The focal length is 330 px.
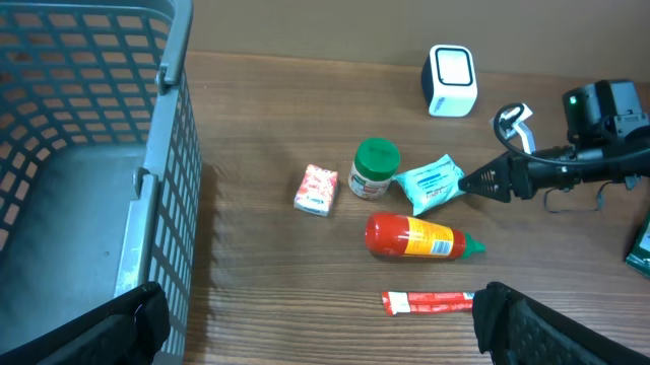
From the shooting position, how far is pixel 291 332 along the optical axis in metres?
0.429

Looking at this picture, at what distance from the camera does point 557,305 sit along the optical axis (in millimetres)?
482

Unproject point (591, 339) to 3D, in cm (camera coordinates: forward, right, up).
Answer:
(6.1, 5.0, -2.9)

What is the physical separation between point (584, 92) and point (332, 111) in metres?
0.395

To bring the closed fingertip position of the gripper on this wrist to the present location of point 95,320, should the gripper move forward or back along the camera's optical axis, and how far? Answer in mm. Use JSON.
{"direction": "back", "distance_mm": 26}

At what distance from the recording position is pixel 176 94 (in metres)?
0.263

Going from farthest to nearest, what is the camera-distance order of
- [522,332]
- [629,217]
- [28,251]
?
[629,217], [28,251], [522,332]

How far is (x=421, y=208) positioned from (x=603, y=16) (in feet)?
1.869

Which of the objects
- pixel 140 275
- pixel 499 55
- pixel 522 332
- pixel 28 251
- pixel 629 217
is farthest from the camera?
pixel 499 55

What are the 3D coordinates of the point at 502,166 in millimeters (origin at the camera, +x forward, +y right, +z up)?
(462, 249, 23)

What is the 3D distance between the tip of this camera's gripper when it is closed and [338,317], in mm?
379

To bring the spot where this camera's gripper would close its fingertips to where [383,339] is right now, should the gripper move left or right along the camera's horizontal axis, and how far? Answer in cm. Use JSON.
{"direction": "right", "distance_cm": 7.8}

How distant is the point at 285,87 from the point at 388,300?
0.451 m

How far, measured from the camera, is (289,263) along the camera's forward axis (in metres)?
0.477

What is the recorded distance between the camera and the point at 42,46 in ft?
1.266

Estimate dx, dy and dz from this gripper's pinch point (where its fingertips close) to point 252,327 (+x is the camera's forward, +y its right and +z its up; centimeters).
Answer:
(33.1, -9.4, -15.5)

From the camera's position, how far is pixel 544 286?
19.50 inches

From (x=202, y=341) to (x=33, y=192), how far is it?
33.3 cm

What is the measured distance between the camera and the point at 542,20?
0.661 m

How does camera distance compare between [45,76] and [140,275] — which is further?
[45,76]

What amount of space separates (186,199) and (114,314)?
1.015 feet

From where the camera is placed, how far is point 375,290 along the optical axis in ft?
1.536

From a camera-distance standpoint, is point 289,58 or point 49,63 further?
point 289,58

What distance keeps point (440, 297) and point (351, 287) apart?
0.124m

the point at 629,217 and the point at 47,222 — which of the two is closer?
the point at 47,222

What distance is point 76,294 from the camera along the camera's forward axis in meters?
0.416

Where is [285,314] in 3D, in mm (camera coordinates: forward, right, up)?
(440, -53, -177)
